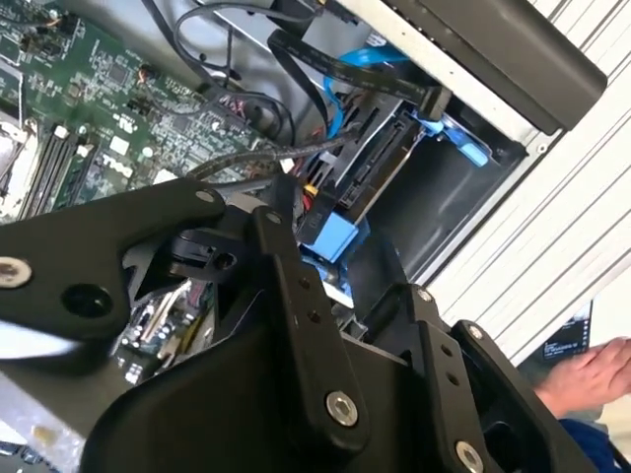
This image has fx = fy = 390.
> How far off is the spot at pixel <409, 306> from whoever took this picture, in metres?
0.117
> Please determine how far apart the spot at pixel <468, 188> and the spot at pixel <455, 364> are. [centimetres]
16.2
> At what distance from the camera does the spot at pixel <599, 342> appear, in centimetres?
61.2
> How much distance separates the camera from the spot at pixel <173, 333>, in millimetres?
411
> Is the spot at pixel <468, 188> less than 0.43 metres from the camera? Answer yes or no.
Yes.
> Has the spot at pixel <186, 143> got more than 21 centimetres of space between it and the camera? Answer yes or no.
Yes.
